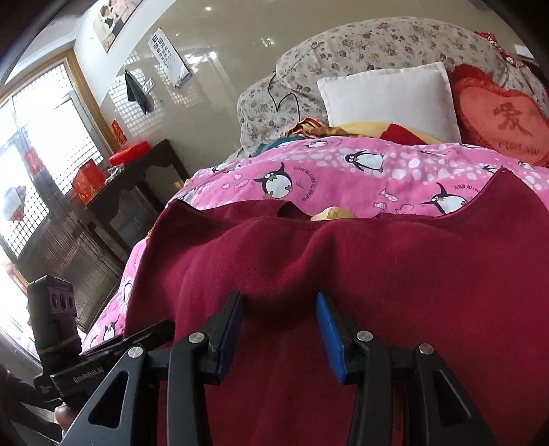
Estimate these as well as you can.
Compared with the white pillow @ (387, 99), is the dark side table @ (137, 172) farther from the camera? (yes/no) Yes.
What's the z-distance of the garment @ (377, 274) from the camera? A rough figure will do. 10 centimeters.
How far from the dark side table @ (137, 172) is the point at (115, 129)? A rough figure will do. 94 centimeters.
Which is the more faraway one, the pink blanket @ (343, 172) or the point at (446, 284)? The pink blanket @ (343, 172).
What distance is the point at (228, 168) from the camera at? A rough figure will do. 47 centimeters.
